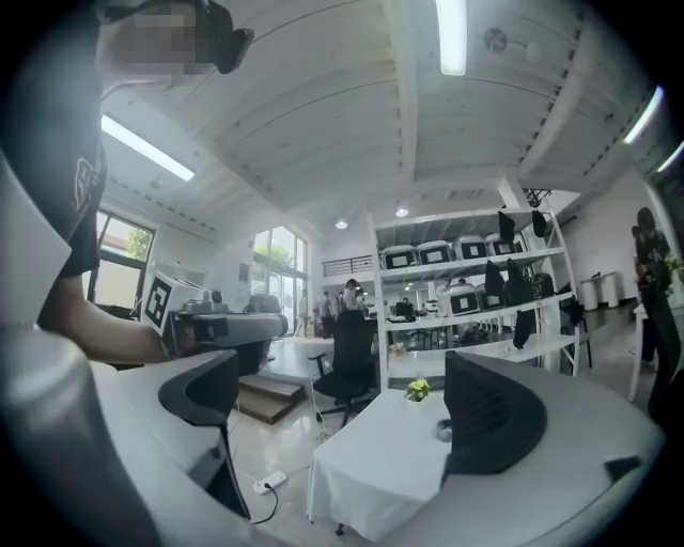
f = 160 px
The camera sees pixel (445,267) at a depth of 1.132 m.
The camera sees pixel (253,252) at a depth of 3.924 m.
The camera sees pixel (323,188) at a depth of 2.180 m.
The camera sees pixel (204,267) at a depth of 2.516 m.
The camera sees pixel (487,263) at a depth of 1.005 m.
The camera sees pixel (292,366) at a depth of 2.378 m.
